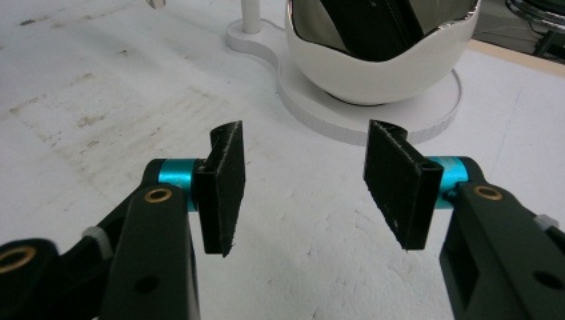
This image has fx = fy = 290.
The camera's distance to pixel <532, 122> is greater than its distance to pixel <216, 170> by 6.5 inches.
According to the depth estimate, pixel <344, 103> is 9.5 inches from the camera.
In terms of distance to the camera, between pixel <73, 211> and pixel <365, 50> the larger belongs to pixel <365, 50>.
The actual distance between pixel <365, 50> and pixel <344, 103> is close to 1.7 inches.
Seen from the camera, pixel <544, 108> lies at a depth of 10.2 inches.
